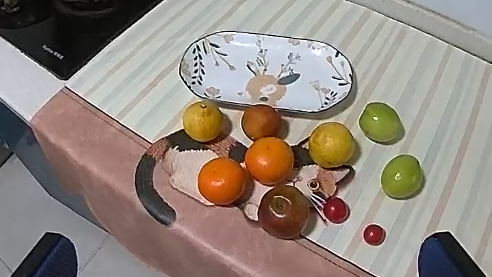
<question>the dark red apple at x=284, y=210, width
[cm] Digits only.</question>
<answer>6.2</answer>
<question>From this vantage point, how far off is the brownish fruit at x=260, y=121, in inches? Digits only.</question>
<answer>22.6</answer>
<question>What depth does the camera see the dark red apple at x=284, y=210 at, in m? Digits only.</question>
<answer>0.484</answer>
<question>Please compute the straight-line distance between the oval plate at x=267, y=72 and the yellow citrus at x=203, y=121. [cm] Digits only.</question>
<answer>16.3</answer>
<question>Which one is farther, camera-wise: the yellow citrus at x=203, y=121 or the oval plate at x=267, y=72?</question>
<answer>oval plate</answer>
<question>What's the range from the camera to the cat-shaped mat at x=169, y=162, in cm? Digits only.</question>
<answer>59.2</answer>
